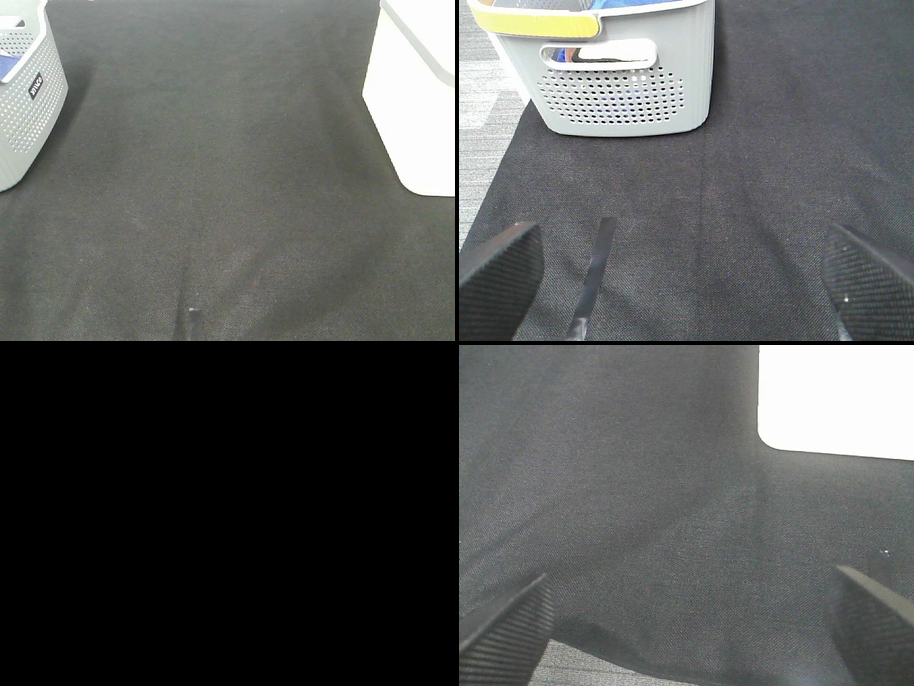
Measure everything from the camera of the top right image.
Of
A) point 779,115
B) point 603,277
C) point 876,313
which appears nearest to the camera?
point 876,313

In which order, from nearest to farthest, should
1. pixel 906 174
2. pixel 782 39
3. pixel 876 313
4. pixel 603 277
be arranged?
pixel 876 313 < pixel 603 277 < pixel 906 174 < pixel 782 39

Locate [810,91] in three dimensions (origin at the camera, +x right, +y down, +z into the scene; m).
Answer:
(0.170, -0.087, 0.481)

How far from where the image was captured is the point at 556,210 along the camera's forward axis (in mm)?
385

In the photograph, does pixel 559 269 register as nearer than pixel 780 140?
Yes

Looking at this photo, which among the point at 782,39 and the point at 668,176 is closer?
the point at 668,176

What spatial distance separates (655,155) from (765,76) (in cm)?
20.6

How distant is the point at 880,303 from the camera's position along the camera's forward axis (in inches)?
3.28

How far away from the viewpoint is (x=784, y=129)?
0.440 m

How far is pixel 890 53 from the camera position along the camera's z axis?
520 mm

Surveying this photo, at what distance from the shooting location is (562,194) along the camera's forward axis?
1.306 ft

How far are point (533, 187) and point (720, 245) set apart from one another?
8.84 inches

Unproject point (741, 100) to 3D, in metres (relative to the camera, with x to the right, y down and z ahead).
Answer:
(0.077, -0.074, 0.477)

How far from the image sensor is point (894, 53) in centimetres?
52.0

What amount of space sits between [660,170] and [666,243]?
93mm

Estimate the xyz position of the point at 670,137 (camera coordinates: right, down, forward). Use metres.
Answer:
(-0.018, -0.022, 0.444)

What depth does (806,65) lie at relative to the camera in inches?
20.33

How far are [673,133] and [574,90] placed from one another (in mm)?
130

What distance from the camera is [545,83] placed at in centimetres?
37.6

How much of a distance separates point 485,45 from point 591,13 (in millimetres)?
1202

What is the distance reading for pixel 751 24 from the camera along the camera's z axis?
1.929ft

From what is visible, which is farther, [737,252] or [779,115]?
[779,115]

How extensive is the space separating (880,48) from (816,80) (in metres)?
0.125
